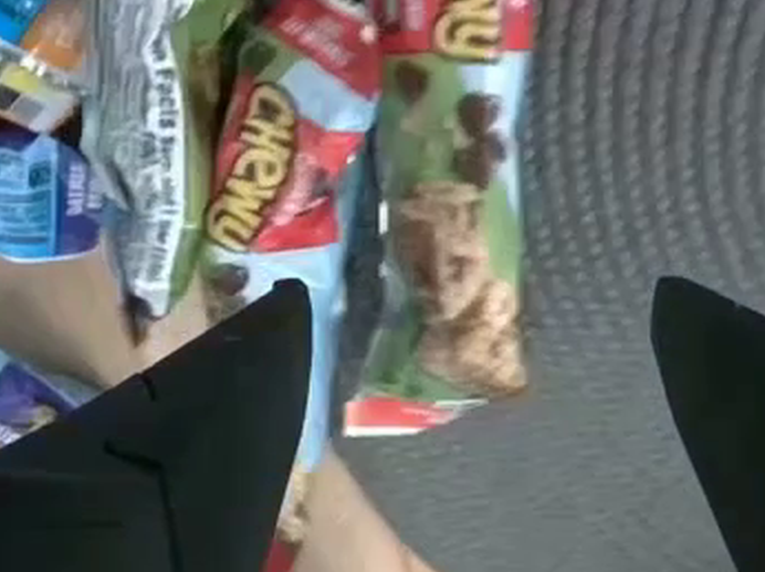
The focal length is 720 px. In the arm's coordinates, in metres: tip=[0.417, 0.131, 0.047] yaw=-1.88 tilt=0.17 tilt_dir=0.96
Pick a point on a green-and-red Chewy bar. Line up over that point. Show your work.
Green-and-red Chewy bar: pixel (441, 221)
Going straight down, the gripper lands at: (514, 240)
Error right in the picture ≈ -0.014 m
Error up in the picture ≈ 0.004 m
Picture right, in the arm's axes = (cos(yaw), sin(yaw)) = (cos(-1.88), sin(-1.88)) = (-0.304, -0.953)
Picture up, in the arm's axes = (-sin(yaw), cos(yaw)) = (0.953, -0.304)
Move = error right × picture right + error up × picture up = -0.014 × (-0.304, -0.953) + 0.004 × (0.953, -0.304) = (0.008, 0.012) m
Target = tip + move = (0.417, 0.131) + (0.008, 0.012) = (0.425, 0.143) m
Distance to move = √(0.008² + 0.012²) = 0.014 m
Already lined up (within 0.02 m)? 0.014 < 0.02, so yes
